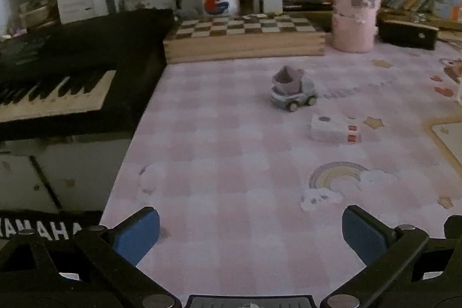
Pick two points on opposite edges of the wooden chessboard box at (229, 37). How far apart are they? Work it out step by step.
Physical size ≈ 28.0 cm
Endpoints: (163, 41), (324, 32)
Size in pixels = √((324 - 163)² + (41 - 32)²) = 161 px
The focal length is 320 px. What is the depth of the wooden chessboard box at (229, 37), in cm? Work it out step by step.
Depth = focal length × physical size / size in pixels = 320 × 28.0 / 161 = 55.7 cm
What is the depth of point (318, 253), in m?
0.228
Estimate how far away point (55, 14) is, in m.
0.728
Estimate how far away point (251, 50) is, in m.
0.533
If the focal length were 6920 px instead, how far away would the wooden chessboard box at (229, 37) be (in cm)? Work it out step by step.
Depth = focal length × physical size / size in pixels = 6920 × 28.0 / 161 = 1203.5 cm
